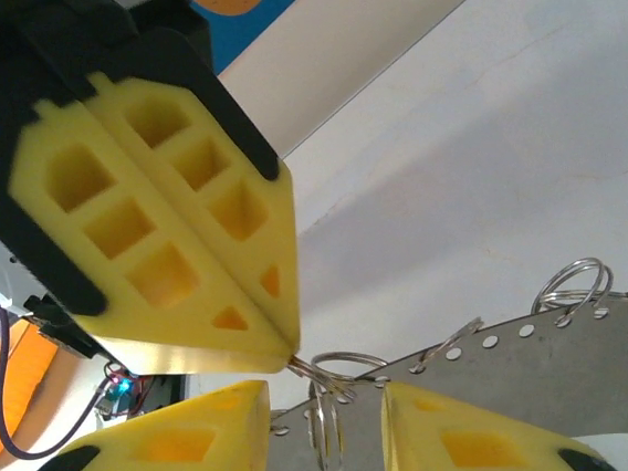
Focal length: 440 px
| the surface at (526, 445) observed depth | 0.064 metres |
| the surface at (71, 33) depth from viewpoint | 0.081 metres |
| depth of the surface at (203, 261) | 0.080 metres |
